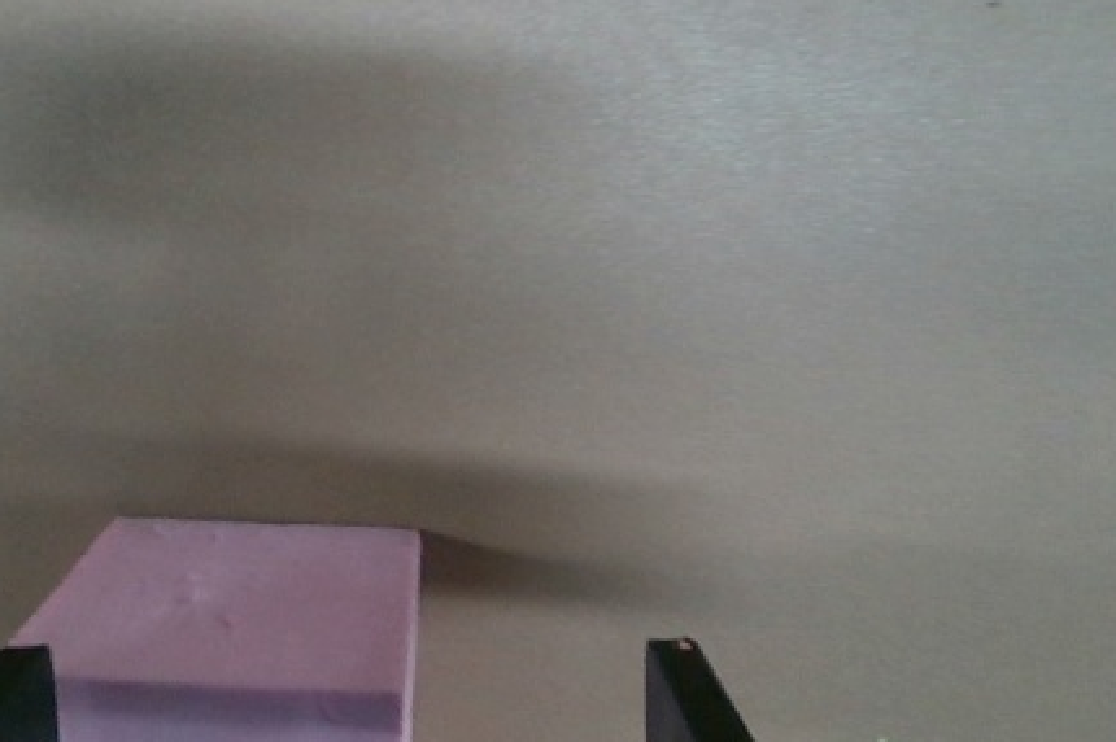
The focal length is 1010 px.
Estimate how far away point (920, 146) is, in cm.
18.8
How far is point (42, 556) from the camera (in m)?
0.207
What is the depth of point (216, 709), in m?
0.148
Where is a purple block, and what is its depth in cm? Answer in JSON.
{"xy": [232, 655], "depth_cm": 15.8}
